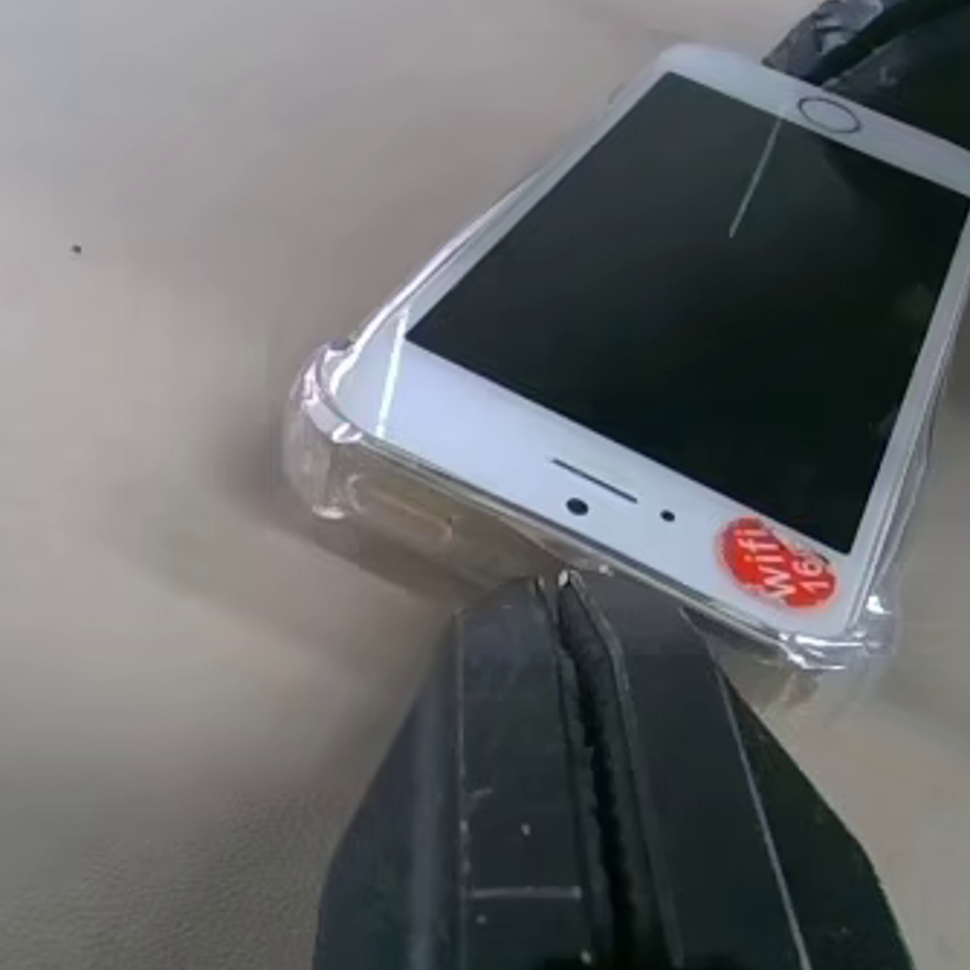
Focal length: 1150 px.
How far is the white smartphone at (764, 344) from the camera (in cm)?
13.1
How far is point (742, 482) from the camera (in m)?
0.11
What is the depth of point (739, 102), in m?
0.17
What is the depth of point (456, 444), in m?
0.11
